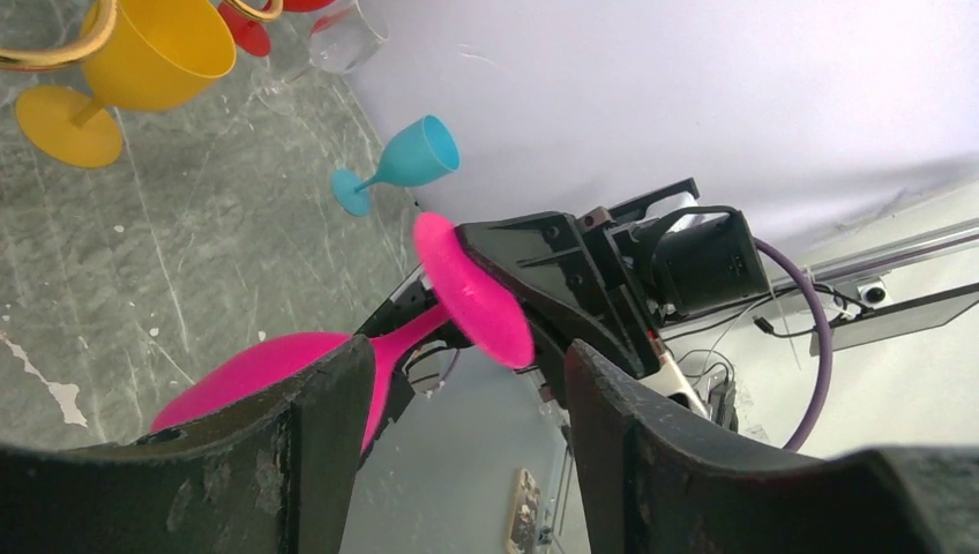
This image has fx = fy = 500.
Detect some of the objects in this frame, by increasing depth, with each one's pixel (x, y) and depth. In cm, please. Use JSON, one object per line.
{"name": "yellow plastic goblet", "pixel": [158, 55], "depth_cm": 32.5}
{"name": "clear wine glass", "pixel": [343, 36], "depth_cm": 60.0}
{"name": "blue plastic goblet", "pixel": [425, 151], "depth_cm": 63.0}
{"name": "red plastic goblet", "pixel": [248, 34], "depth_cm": 64.5}

